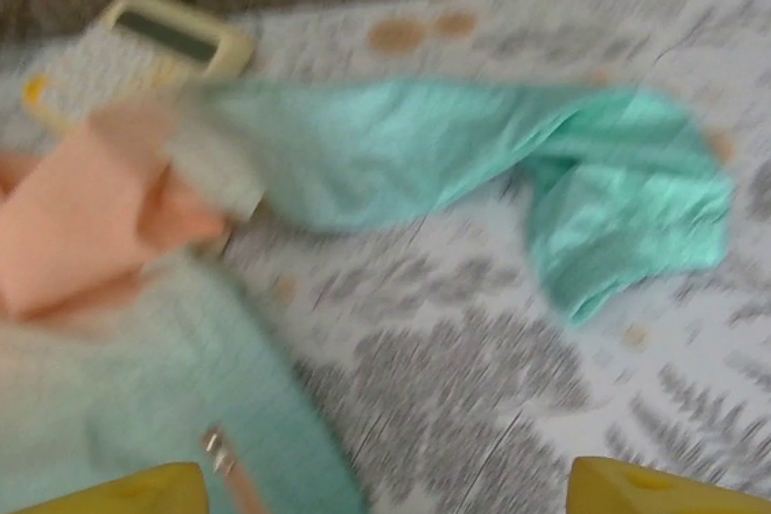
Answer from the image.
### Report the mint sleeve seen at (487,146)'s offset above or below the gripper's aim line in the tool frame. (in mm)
Move the gripper 21 millimeters up.

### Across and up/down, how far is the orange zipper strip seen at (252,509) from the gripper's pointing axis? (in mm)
You'd move 57 millimeters left and 117 millimeters down.

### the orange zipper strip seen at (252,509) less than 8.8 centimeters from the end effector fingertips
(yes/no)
no

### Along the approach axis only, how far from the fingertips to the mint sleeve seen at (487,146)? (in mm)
200 millimeters more.

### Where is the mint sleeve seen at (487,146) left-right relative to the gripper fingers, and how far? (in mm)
Approximately 53 millimeters right.

